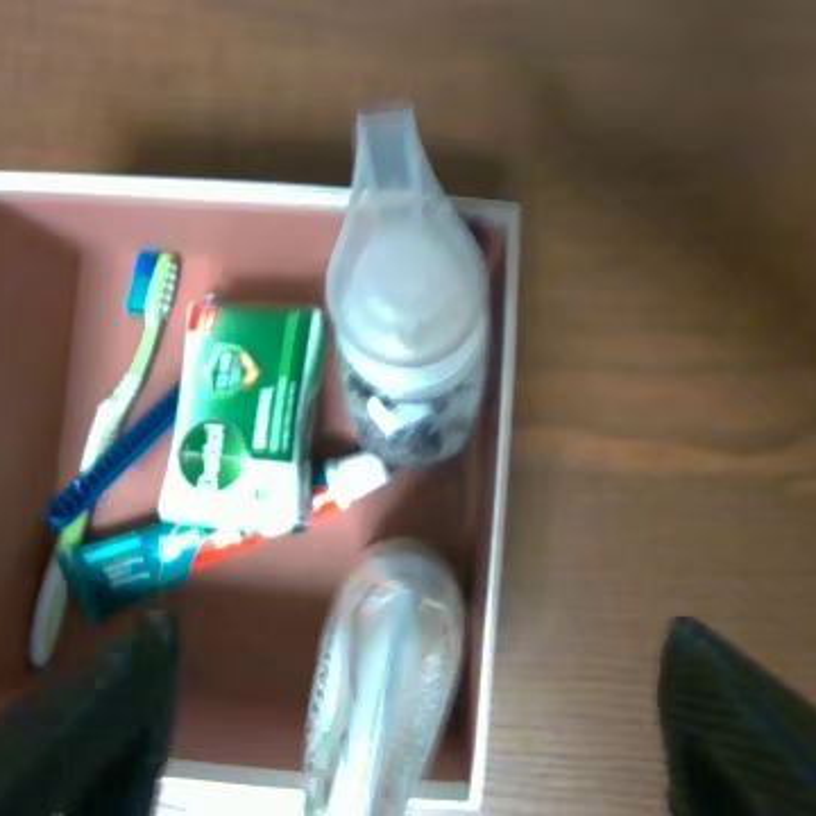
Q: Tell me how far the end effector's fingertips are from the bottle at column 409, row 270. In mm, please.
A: 91 mm.
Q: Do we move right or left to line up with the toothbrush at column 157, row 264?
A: Left.
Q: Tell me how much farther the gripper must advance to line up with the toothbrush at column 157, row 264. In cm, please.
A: 24.4 cm.
